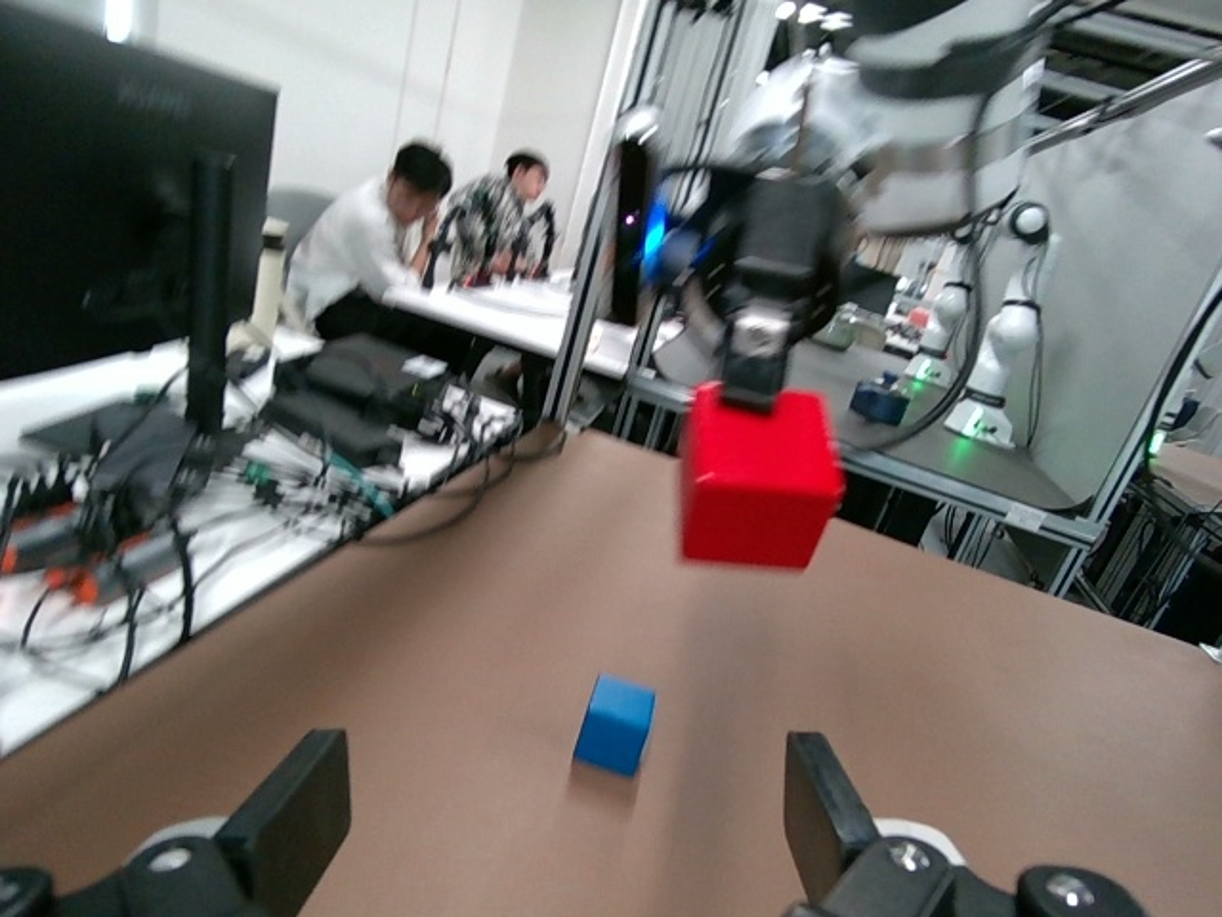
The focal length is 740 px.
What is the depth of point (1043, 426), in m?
2.414
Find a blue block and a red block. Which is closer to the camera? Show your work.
Blue block: pixel (617, 725), depth ≈ 56.4 cm
Red block: pixel (758, 478), depth ≈ 35.0 cm
Depths: 35.0 < 56.4
Closer: red block
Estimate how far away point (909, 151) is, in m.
0.420
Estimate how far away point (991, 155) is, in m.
0.419
